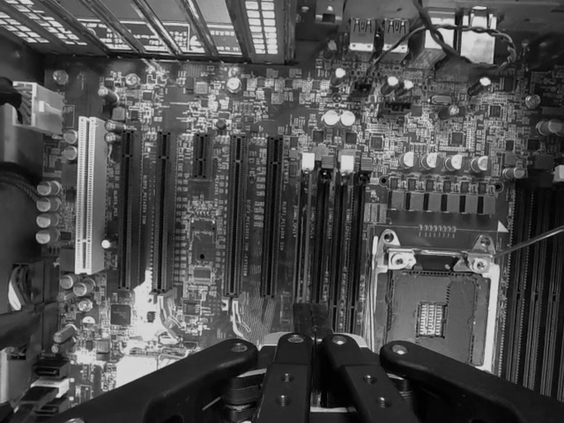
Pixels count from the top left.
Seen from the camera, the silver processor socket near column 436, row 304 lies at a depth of 0.200 m.
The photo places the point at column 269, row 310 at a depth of 0.202 m.
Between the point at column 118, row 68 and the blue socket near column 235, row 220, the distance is 0.110 m.
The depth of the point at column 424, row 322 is 0.201 m.
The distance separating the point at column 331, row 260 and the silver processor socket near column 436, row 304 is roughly 0.066 m.
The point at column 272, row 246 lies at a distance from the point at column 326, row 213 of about 0.036 m.
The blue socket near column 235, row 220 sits 0.193 m from the camera.
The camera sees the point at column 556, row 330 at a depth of 0.200 m.
